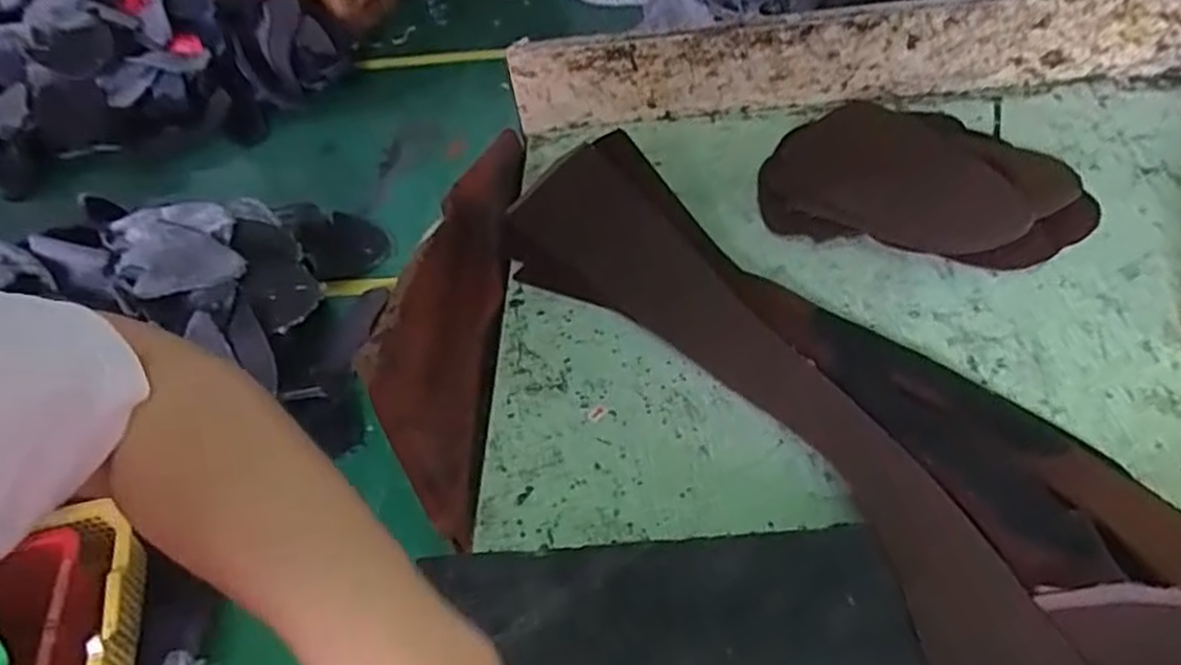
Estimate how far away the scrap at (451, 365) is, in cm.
49.2
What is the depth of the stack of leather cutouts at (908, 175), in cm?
49.0
